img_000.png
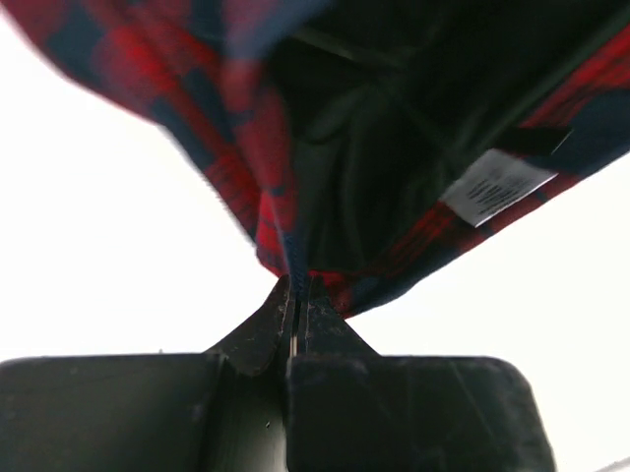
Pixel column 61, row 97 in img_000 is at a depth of 22.5 cm.
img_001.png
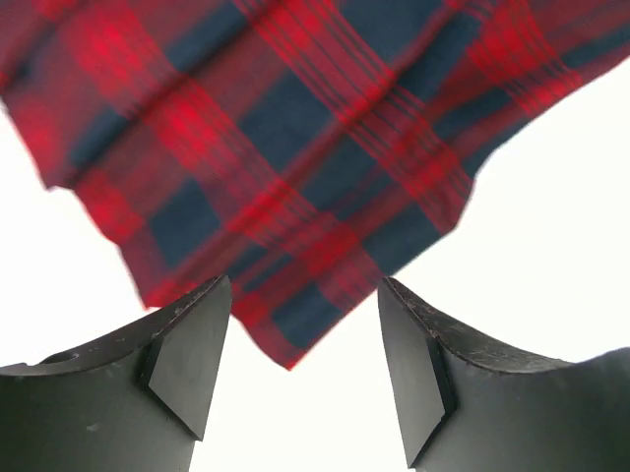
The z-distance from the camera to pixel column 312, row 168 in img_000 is 20.4 cm.
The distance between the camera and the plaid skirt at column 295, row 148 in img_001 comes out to 21.6 cm.
